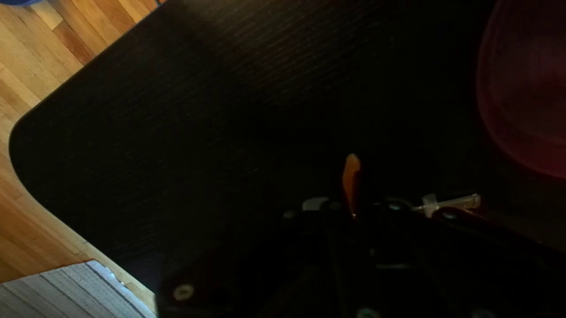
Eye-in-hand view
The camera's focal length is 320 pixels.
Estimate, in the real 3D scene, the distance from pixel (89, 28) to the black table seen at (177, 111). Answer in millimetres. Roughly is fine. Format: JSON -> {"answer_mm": 1050}
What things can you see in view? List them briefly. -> Dark tabletop, wooden floor, reddish container, small orange object, gripper parts
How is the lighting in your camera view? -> Dim and underexposed over most of the image
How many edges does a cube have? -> A cube has 12 edges.
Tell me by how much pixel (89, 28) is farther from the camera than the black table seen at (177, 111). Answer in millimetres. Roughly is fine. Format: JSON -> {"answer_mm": 803}
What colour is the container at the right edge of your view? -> It is dark red.
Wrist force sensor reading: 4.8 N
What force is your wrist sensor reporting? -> My wrist sensor is reporting 4.8 N.
